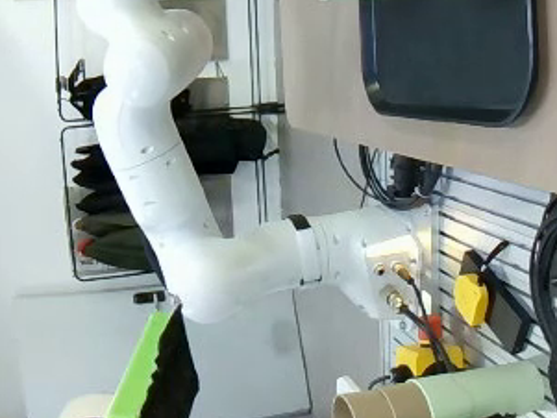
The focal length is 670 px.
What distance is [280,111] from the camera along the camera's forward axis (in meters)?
4.35

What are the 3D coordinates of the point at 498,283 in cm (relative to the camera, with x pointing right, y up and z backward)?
(27.6, -9.9, -81.4)

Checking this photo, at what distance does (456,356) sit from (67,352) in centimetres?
381.3

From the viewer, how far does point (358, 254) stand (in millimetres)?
1002

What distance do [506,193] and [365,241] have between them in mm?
267

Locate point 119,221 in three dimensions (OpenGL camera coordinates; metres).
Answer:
(-0.937, -0.082, -3.876)

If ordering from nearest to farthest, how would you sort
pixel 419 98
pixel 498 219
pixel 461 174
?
pixel 419 98
pixel 498 219
pixel 461 174

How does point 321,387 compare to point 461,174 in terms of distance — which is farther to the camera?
point 321,387

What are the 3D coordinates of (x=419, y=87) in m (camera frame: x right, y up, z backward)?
(0.144, 0.124, -0.671)

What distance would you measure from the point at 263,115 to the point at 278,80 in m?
0.26

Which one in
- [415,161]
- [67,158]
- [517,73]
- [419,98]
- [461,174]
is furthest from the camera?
[67,158]

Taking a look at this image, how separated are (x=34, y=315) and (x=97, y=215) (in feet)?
2.94

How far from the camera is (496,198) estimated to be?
81.3 centimetres

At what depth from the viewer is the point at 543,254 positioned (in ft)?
2.27

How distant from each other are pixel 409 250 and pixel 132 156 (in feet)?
1.41

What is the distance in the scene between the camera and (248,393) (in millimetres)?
4816

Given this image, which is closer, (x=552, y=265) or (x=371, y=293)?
(x=552, y=265)

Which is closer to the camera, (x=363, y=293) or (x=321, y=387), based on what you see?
(x=363, y=293)

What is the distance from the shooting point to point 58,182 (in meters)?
4.07

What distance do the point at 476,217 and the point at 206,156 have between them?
10.605 ft

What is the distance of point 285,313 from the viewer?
15.539 feet

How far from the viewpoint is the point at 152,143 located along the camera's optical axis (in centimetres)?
90.4

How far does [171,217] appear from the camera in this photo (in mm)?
934
